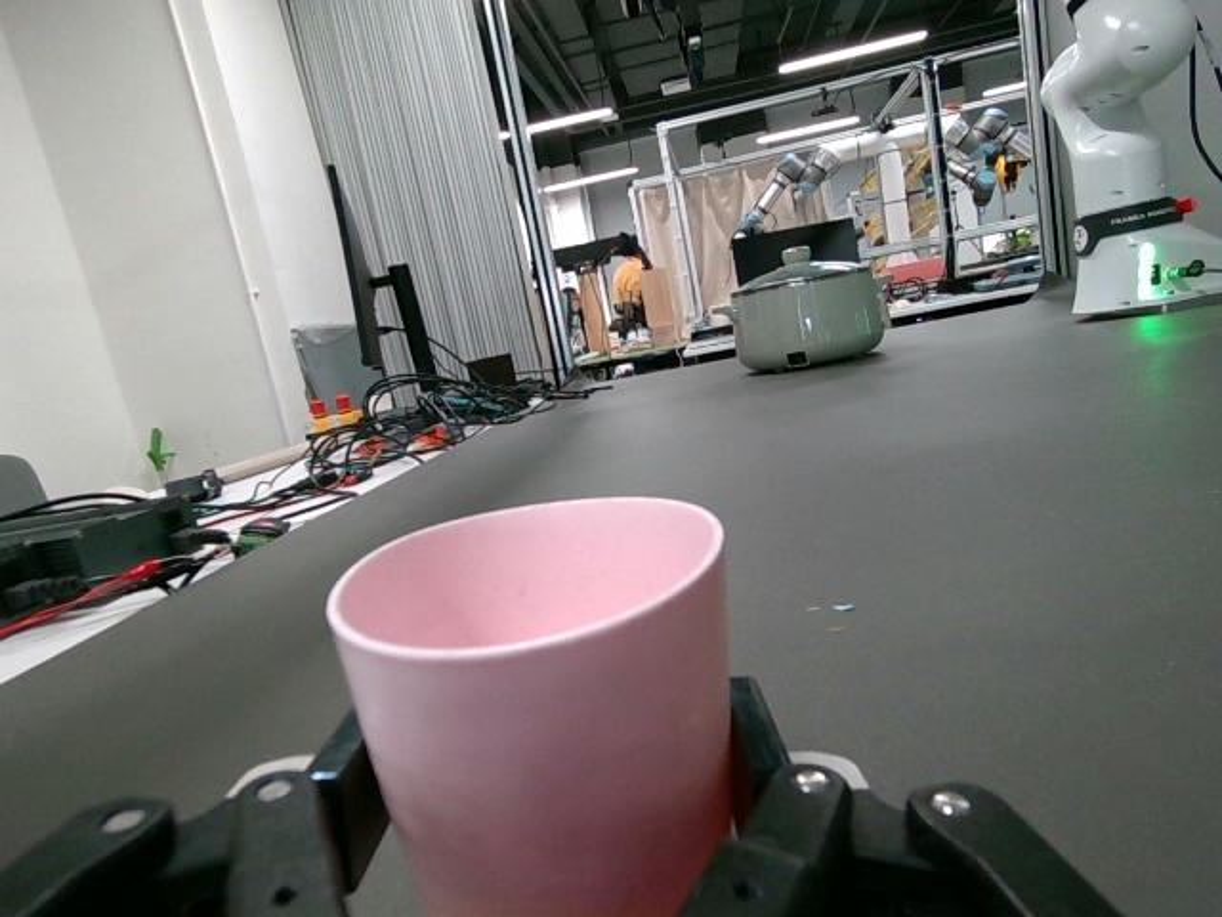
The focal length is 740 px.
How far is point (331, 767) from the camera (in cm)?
12.2
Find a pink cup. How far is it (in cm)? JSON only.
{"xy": [531, 654], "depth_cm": 10.0}
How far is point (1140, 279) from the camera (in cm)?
100.4
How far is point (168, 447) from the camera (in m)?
2.722
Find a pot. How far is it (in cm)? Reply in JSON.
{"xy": [812, 314], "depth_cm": 115.5}
